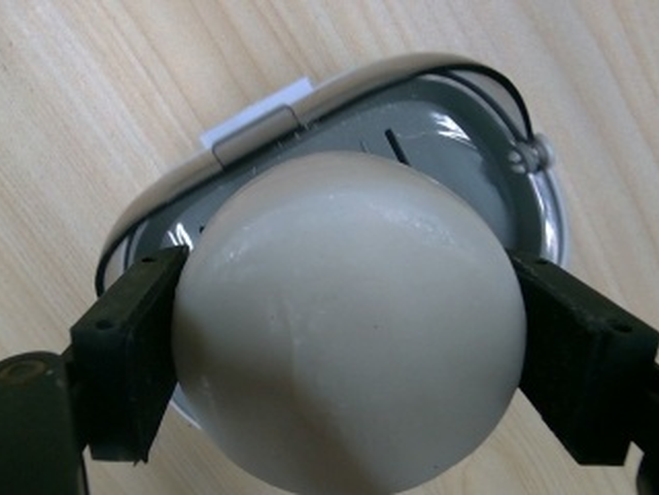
Comparing the surface at (x=412, y=347) with the surface at (x=141, y=97), the nearer to the camera is the surface at (x=412, y=347).
Looking through the camera, the surface at (x=77, y=137) is about 16 centimeters away.
The estimated distance from the surface at (x=9, y=137) to the surface at (x=412, y=347) is 17 centimeters.
Along the camera's viewing axis, the surface at (x=489, y=23) is 16 centimeters out.
From the lens, the surface at (x=511, y=430) is about 20 centimeters away.
A string stretched from the surface at (x=511, y=430) to the surface at (x=77, y=137) would measure 22 centimeters.
